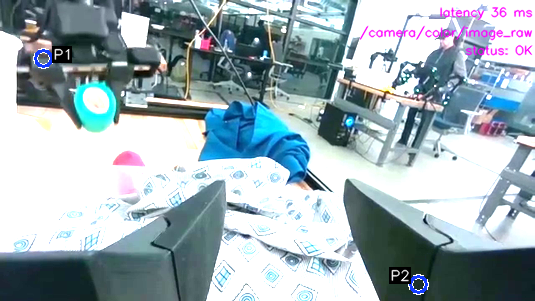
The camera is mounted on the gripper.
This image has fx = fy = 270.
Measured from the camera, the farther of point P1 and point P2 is point P1.
